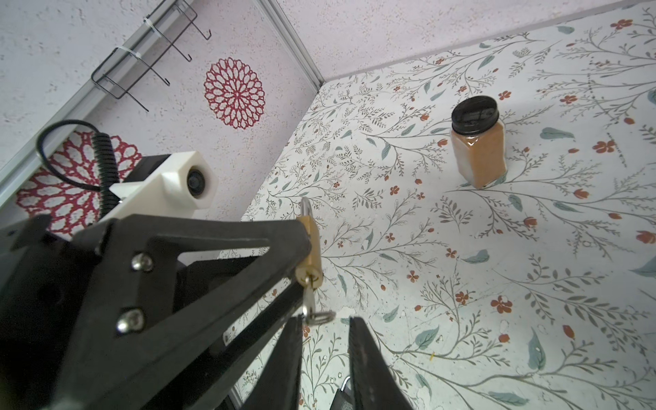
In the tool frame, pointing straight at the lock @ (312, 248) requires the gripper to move up.
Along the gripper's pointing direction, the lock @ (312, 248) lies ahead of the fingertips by 2.0 centimeters.
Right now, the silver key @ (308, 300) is 1.5 centimeters from the gripper tips.
